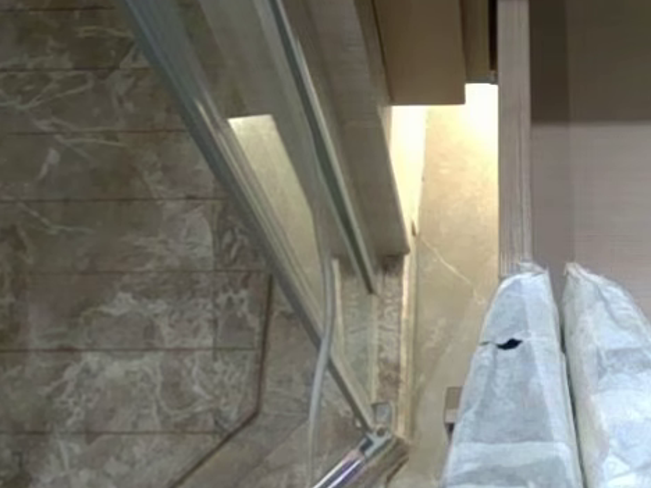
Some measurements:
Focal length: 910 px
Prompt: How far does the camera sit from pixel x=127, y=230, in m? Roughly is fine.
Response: ~0.89 m

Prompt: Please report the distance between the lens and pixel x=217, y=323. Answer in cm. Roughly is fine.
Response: ~83 cm

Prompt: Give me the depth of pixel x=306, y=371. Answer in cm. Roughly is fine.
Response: ~80 cm

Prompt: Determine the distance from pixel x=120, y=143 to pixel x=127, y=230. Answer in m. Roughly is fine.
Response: ~0.10 m

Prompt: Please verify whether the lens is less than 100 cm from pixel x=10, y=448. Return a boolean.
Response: True

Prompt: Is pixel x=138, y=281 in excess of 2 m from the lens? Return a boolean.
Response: False

